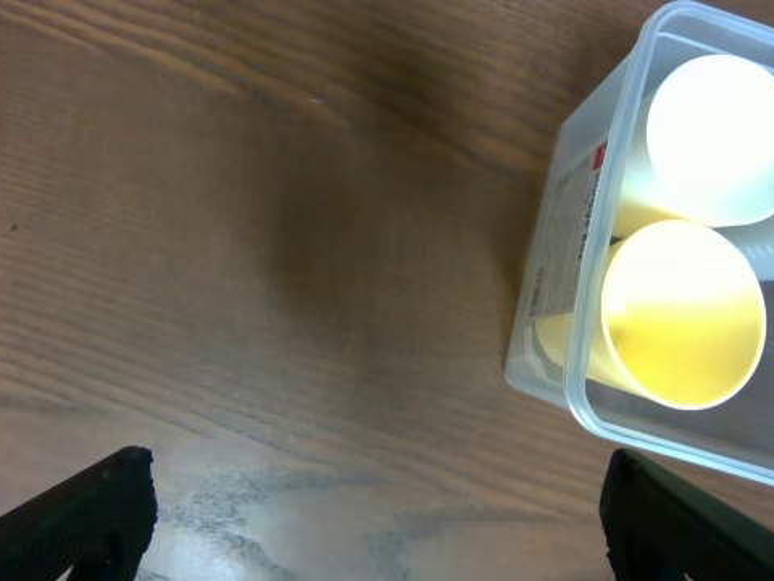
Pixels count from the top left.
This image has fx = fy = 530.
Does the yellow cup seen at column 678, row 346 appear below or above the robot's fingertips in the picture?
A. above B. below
A
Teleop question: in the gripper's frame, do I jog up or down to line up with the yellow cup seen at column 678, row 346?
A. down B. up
A
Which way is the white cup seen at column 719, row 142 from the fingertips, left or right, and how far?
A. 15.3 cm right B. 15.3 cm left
A
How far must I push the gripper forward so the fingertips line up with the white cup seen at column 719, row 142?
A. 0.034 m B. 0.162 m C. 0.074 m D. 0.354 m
B
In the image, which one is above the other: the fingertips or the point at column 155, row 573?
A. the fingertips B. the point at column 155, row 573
A
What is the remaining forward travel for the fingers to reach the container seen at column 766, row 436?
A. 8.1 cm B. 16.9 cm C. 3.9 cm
B
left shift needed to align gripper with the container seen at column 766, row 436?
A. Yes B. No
B
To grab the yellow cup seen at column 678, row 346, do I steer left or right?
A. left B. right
B
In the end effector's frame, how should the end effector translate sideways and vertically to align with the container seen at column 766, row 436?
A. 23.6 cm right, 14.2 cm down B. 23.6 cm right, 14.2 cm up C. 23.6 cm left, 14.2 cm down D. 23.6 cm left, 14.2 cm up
A
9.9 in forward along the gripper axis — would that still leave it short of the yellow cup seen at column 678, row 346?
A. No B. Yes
A
